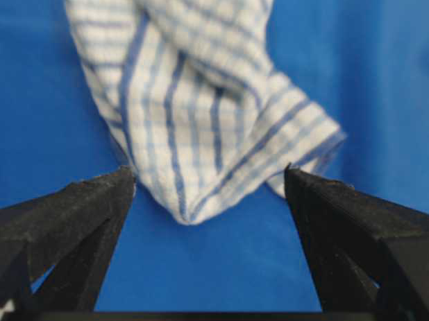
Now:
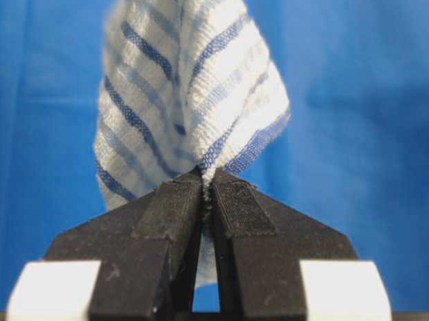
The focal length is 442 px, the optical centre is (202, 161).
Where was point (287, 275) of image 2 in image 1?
on the gripper
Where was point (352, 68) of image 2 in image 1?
out of view
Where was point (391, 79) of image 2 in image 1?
out of view
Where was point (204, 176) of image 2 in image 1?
moved
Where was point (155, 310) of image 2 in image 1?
on the gripper
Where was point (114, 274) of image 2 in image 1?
on the gripper
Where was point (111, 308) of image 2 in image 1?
on the gripper
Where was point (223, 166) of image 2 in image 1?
moved
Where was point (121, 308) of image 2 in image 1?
on the gripper
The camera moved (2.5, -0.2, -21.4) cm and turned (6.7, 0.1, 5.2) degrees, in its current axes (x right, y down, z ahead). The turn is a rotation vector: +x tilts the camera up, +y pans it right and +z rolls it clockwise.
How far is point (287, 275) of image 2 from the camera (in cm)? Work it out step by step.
In image 1: it moves with the camera, so can't triangulate
Depth by eye ≈ 8.5 cm
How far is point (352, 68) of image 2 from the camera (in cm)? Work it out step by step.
In image 1: out of view, so can't triangulate
Depth by eye ≈ 54.5 cm
